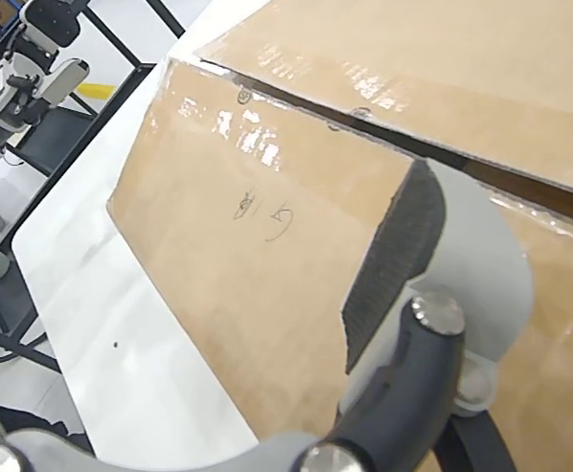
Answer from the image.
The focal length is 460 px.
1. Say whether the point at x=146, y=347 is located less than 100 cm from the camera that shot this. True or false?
True
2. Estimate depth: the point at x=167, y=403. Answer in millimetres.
419 mm
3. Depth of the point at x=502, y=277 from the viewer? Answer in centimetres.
9.5 cm
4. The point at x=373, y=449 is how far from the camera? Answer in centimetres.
7.9 cm
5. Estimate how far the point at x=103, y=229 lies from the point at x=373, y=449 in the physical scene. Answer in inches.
21.8 in
